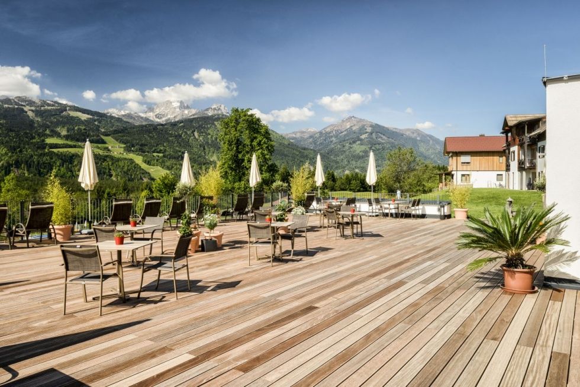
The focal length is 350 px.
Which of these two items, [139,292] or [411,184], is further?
[411,184]

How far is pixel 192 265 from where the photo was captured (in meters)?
6.26

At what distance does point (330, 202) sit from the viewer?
14.4 meters

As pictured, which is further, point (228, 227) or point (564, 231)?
point (228, 227)

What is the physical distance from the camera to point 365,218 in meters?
15.1

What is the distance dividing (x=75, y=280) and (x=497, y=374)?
4103 millimetres

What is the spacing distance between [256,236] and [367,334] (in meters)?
3.46

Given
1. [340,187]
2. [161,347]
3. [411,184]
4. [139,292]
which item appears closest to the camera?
[161,347]

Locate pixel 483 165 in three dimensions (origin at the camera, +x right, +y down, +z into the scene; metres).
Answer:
(22.18, -3.16, 40.19)

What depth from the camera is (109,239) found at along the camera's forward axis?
5547 millimetres

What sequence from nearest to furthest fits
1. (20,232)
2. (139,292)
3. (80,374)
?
(80,374), (139,292), (20,232)

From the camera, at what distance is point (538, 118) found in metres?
28.5

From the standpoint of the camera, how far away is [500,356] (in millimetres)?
2771

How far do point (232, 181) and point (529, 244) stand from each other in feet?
97.3

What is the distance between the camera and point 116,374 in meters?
2.48

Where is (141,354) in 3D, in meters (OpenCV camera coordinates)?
(-1.19, 1.29, 2.82)

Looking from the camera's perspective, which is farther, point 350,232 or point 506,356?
point 350,232

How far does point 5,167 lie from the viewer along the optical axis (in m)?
69.6

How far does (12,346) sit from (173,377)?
5.47 feet

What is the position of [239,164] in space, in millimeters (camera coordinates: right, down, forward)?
(-4831, -2773, 33812)

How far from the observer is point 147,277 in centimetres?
557

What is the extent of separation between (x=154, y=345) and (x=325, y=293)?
2256mm

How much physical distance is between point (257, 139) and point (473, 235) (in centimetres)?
2858
